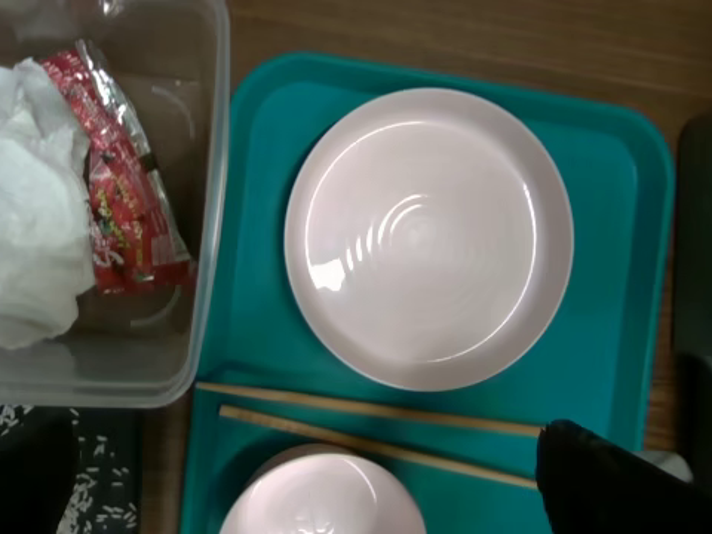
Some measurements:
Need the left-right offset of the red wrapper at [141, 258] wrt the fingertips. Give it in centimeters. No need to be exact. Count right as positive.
-10
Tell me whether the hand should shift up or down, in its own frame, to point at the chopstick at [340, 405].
down
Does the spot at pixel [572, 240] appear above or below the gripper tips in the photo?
above
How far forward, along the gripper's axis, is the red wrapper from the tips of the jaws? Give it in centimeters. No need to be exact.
18
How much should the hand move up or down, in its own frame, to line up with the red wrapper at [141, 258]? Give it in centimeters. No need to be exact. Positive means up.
-5
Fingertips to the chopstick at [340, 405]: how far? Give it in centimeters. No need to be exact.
22
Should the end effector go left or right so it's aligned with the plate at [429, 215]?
right
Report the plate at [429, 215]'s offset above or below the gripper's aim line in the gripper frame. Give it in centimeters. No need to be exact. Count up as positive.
-4
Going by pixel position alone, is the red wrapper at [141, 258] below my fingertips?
no
